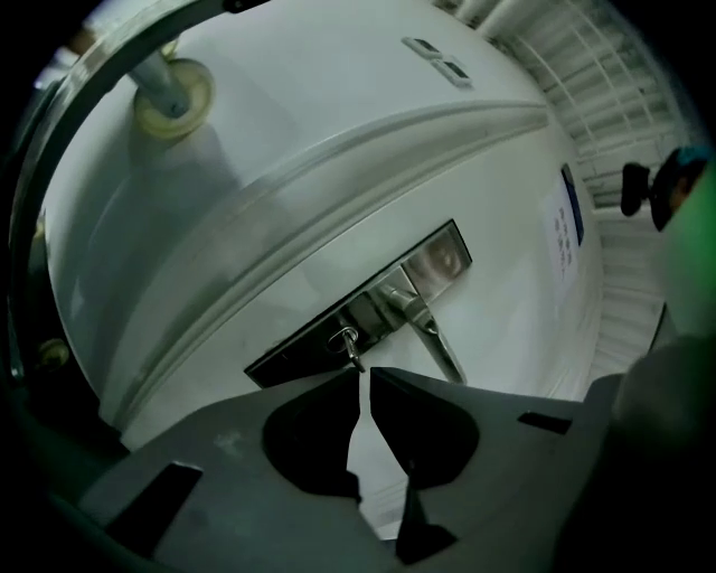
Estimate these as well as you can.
1. What is the distance between the camera and the small key? (Unit: centimeters) Round it. Not visible? Then just say "can't see it".
About 18 cm.
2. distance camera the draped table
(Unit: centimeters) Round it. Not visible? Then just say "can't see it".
can't see it
3. Quick one: depth of pixel 454,198? (Unit: centimeters) Round it.
About 20 cm.
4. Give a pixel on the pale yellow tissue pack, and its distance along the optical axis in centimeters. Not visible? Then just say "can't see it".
can't see it
